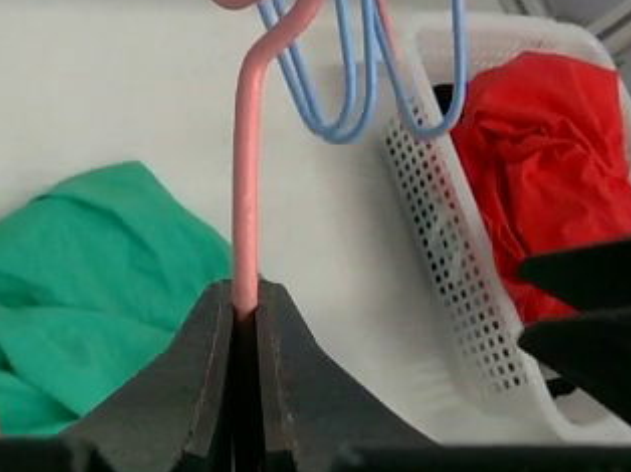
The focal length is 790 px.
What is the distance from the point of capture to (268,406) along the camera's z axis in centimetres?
8.8

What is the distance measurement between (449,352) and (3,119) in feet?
1.268

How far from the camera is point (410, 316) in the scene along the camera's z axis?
646 mm

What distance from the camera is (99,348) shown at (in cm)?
45.2

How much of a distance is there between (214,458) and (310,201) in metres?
0.557

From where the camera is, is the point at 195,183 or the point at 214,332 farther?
the point at 195,183

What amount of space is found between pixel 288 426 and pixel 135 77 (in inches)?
21.47

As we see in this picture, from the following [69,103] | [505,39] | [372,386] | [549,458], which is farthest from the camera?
[505,39]

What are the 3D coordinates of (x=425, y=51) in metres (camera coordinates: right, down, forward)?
(0.090, -0.153, 0.657)

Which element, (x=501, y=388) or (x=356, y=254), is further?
(x=356, y=254)

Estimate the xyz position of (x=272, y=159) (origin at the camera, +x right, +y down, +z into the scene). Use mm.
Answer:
(-35, -61, 632)

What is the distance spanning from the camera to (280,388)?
93mm

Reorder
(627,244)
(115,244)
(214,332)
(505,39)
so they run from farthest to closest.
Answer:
(505,39) → (115,244) → (627,244) → (214,332)

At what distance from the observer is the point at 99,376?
1.453 feet

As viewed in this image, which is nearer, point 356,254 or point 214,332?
point 214,332

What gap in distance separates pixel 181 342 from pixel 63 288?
0.377m

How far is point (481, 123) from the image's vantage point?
24.99 inches

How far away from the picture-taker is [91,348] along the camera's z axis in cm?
44.7

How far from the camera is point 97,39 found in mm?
585

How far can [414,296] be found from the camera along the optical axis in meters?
0.657

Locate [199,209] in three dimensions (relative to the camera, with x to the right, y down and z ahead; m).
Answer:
(-0.086, -0.019, 0.578)

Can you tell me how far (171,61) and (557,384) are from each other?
0.382 metres

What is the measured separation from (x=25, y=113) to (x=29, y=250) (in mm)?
119
